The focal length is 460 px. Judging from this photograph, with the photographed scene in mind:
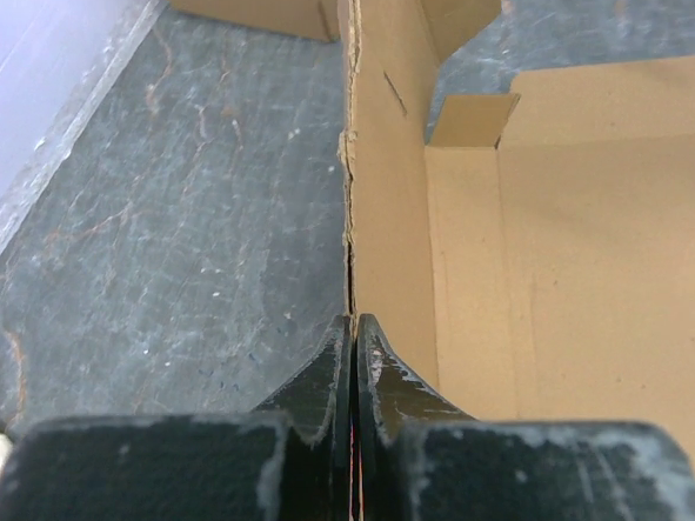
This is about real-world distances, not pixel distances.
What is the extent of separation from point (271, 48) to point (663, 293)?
40.9cm

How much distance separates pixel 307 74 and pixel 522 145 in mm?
217

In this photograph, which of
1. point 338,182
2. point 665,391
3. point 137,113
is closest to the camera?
point 665,391

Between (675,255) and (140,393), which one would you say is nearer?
(675,255)

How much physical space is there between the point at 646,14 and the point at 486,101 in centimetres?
21.6

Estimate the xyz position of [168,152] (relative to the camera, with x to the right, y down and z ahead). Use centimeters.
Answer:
(-17.4, -10.6, 45.1)

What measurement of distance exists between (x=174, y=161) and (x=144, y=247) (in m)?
0.088

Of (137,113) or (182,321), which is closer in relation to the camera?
(182,321)

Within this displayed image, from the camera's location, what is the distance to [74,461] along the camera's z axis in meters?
0.033

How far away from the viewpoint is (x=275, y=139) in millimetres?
435

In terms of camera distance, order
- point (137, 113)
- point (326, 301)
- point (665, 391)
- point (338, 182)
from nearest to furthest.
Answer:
point (665, 391) < point (326, 301) < point (338, 182) < point (137, 113)

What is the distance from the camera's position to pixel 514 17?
426 millimetres

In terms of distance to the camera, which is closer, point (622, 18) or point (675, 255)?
point (675, 255)

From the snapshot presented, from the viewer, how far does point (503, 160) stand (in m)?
0.358

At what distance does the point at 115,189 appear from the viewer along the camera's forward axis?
45.0 centimetres

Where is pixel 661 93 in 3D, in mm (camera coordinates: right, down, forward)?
(245, -130, 350)

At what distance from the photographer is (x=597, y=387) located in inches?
12.53

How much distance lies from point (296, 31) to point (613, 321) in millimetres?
381

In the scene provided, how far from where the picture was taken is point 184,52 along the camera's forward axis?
0.478 m

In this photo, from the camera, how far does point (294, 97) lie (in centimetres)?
44.3

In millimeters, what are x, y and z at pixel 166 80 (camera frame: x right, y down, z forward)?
(-186, -185, 473)

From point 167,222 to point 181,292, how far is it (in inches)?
2.73

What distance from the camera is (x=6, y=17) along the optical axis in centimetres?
38.6
